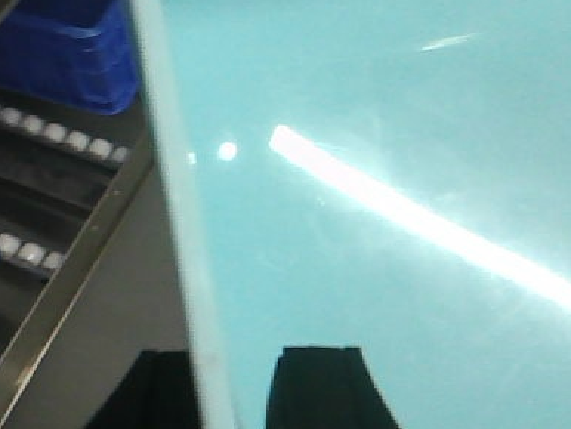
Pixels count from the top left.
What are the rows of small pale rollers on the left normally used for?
Letting items roll along easily
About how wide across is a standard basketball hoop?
A standard basketball hoop is about 46 cm (18 inches) across.
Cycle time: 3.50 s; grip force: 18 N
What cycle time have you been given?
The cycle time is 3.50 s.
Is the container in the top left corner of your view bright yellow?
No, it's dark blue
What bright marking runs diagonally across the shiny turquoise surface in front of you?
A white streak of reflected light
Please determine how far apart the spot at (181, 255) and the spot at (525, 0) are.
0.164 m
